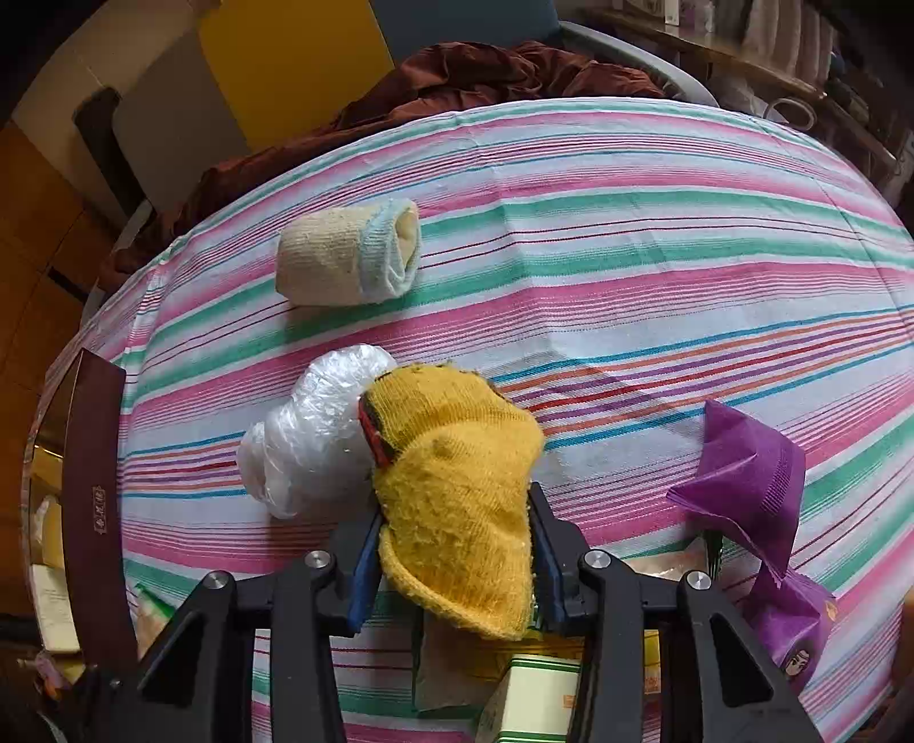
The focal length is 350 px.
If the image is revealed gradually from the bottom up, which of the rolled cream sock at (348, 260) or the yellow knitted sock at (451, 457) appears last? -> the rolled cream sock
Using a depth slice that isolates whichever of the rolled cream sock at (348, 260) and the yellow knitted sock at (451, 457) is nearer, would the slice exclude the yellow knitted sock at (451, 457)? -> no
